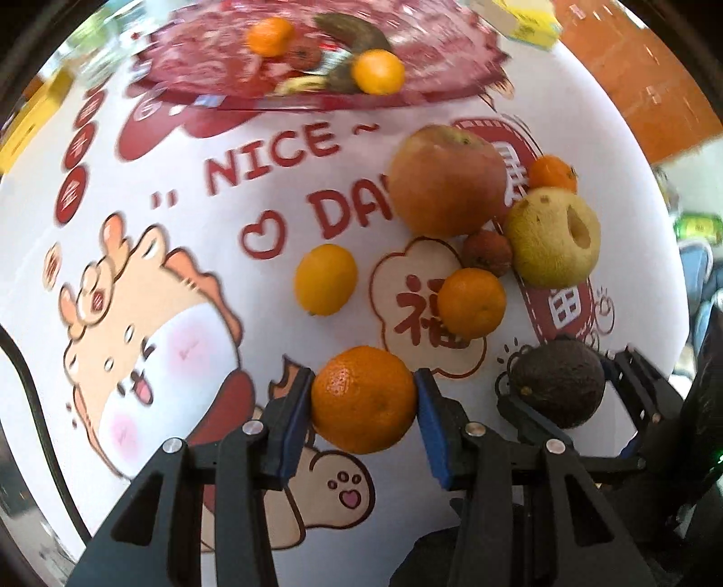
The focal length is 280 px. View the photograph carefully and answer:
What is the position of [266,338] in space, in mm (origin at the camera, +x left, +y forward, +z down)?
(52, 150, 18)

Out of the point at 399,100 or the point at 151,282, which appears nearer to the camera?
the point at 399,100

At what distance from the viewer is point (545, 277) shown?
0.141m

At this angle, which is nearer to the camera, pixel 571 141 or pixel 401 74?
pixel 401 74

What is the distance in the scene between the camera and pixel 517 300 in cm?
17.5

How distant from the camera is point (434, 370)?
0.532ft

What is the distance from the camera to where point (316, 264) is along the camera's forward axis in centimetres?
13.1

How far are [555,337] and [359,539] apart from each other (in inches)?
8.18

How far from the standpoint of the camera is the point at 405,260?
0.165 m

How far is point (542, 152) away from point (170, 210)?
0.316 metres

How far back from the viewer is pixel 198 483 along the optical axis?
0.061 metres

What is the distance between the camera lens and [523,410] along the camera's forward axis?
0.126 metres

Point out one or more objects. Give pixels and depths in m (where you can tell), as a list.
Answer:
- clear pink fruit tray [433, 49]
- cartoon-printed tablecloth [180, 225]: 0.147 m
- mandarin [363, 399]: 0.095 m

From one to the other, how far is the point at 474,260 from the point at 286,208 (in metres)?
0.116

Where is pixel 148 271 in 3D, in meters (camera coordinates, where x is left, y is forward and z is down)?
(0.136, 0.141, -0.023)

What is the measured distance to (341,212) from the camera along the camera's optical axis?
0.530 feet

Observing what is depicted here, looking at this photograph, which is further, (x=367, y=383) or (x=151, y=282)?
(x=151, y=282)

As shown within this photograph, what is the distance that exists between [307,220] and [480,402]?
161mm
